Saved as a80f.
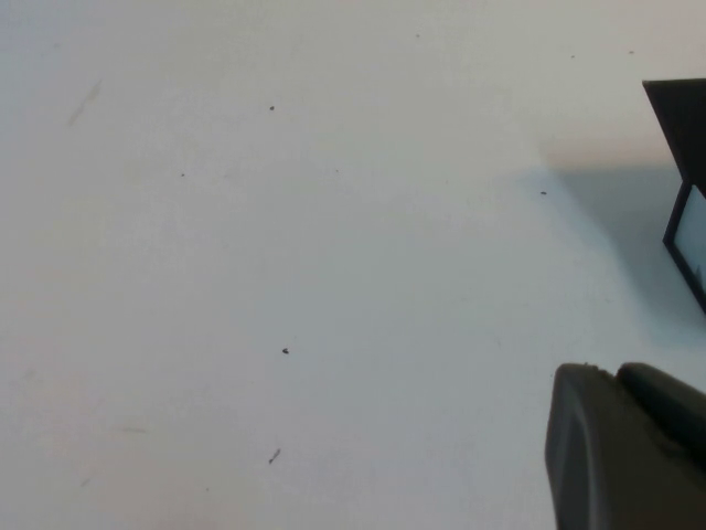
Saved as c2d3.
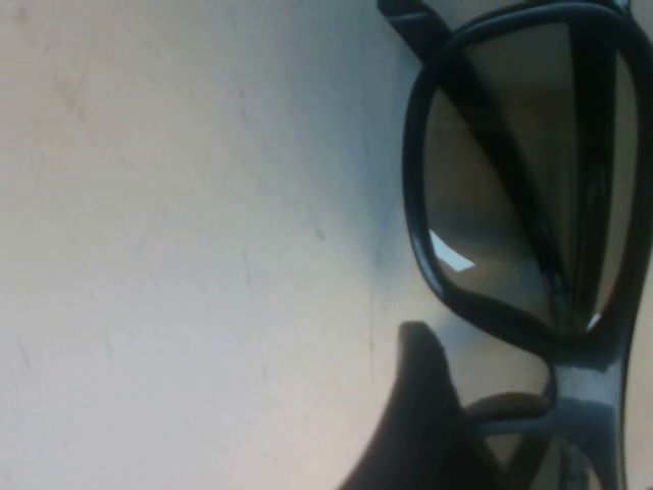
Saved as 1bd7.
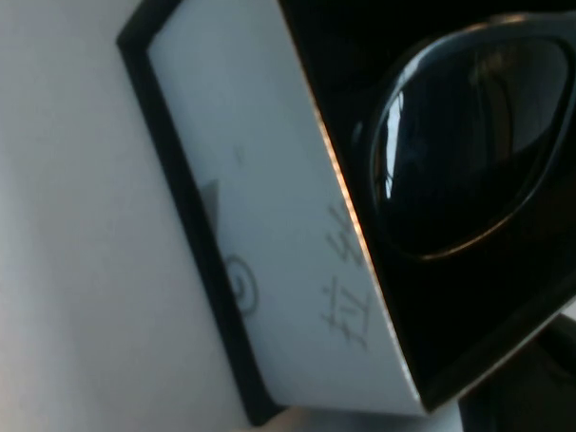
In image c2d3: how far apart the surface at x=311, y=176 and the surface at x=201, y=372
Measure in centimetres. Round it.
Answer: Approximately 5 cm.
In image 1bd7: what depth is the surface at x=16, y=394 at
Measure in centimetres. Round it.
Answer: Looks like 11 cm.
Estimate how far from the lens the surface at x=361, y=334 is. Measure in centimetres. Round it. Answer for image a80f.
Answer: Roughly 32 cm.
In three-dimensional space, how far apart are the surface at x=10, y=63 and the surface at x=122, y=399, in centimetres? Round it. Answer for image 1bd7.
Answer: Estimated: 7 cm.
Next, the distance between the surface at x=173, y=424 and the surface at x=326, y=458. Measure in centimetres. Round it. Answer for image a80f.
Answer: Around 7 cm, point to point.
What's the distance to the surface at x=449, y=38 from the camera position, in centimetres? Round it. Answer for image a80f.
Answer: 52 cm.
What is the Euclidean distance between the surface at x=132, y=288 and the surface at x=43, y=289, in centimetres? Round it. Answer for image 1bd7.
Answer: About 2 cm apart.
